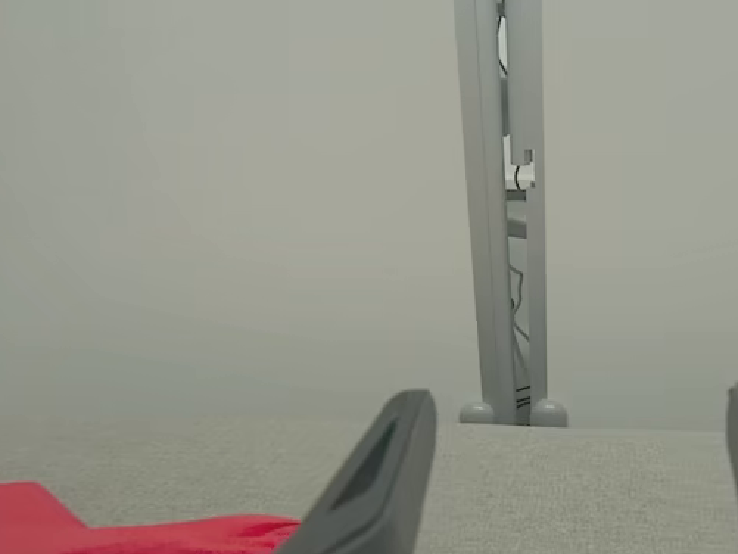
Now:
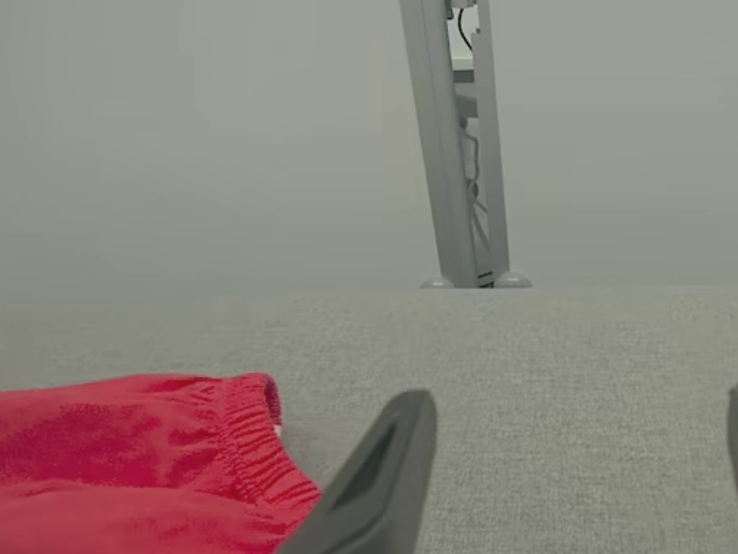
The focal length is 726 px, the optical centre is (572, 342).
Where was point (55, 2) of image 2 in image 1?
[156, 142]
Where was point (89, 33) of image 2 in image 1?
[182, 169]
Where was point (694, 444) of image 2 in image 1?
out of view
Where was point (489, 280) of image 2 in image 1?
[526, 405]
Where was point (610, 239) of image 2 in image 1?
[643, 372]
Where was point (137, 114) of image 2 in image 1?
[217, 241]
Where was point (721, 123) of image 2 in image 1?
out of view
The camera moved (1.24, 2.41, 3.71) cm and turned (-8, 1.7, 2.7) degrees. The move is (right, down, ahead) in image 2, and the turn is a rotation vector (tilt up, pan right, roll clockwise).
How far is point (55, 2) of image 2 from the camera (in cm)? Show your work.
Same point in image 1: (156, 142)
Lens distortion: too large to triangulate
Estimated depth ≈ 60.6 cm
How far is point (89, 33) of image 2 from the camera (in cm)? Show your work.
Same point in image 1: (182, 169)
Lens distortion: too large to triangulate
Estimated depth ≈ 61.9 cm
